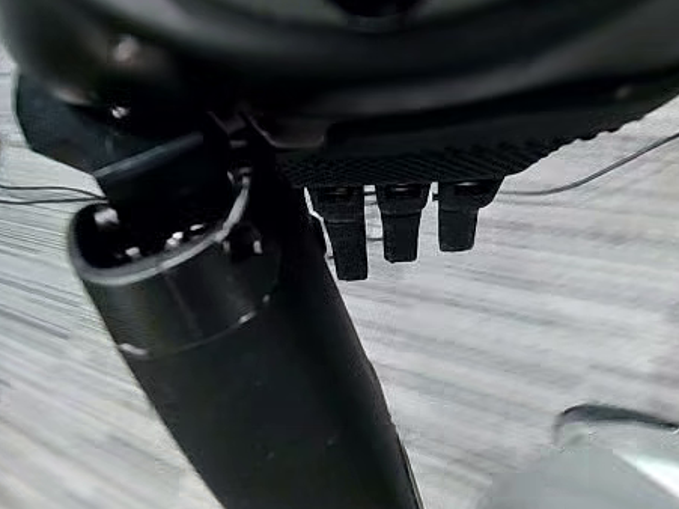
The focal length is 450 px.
Operator: Check which of the point at (545, 383) and the point at (36, 268) is farther from the camera.
[a] the point at (36, 268)
[b] the point at (545, 383)
Robot: [a] the point at (36, 268)
Operator: How far away does the point at (408, 324) sit from the point where this was shot?
[a] 0.374 meters
[b] 0.650 meters
Robot: [b] 0.650 meters
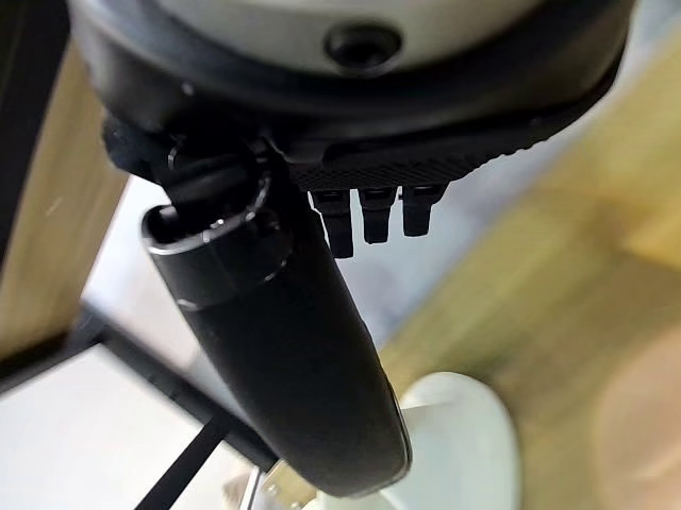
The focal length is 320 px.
Operator: Check which of the point at (348, 479) and the point at (231, 347) is farther from the camera.
[a] the point at (348, 479)
[b] the point at (231, 347)
Robot: [a] the point at (348, 479)
Operator: How far away does the point at (571, 91) sit from the point where this was shot?
[a] 0.028 meters
[b] 0.049 meters
Robot: [b] 0.049 meters
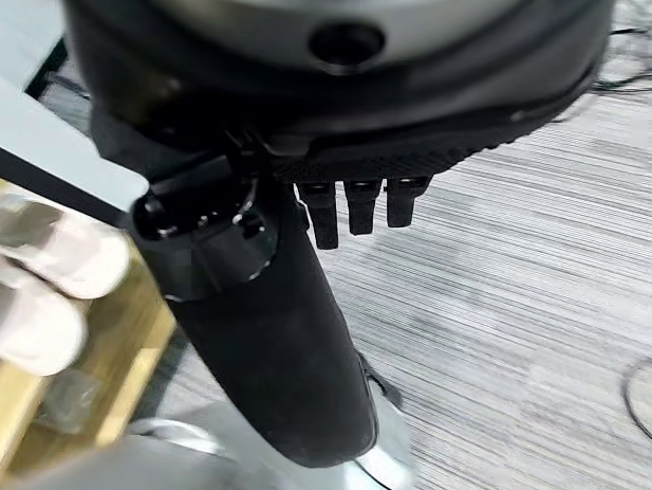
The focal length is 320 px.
Operator: Check which of the point at (131, 450) and the point at (293, 430) is farther from the camera.
[a] the point at (131, 450)
[b] the point at (293, 430)
Robot: [a] the point at (131, 450)
Operator: How far away does the point at (204, 331) sit from the point where this was shot?
[a] 0.255 meters
[b] 0.126 meters
[c] 0.062 meters
Robot: [c] 0.062 meters
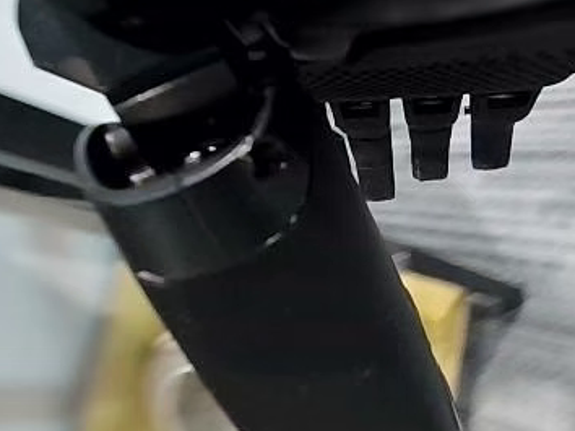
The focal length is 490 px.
Operator: How far away does the point at (31, 8) sit from the point where this was shot?
[a] 0.060 meters
[b] 0.086 meters
Robot: [a] 0.060 meters
